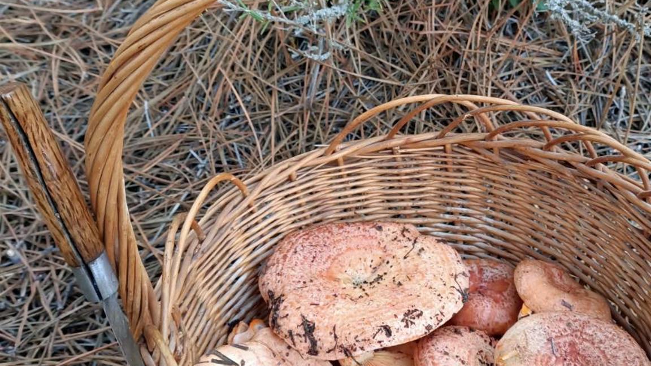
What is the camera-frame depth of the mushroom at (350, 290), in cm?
51.4
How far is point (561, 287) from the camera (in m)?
0.548
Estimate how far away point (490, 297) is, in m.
0.560
